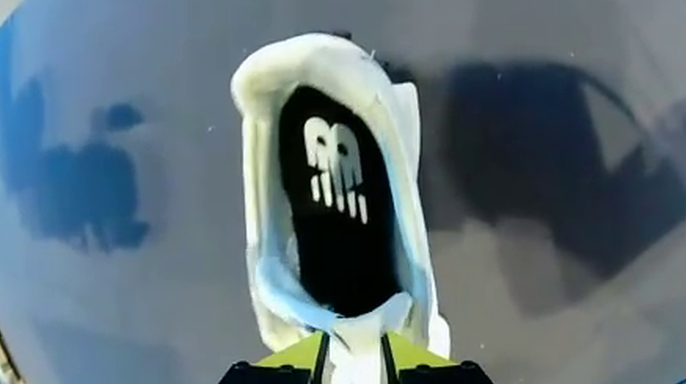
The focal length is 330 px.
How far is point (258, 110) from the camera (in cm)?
12.1
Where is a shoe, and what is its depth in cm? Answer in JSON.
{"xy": [339, 265], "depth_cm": 19.5}
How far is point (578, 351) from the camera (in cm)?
22.5
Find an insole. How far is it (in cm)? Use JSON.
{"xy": [336, 187], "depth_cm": 18.3}
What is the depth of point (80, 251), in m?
0.270
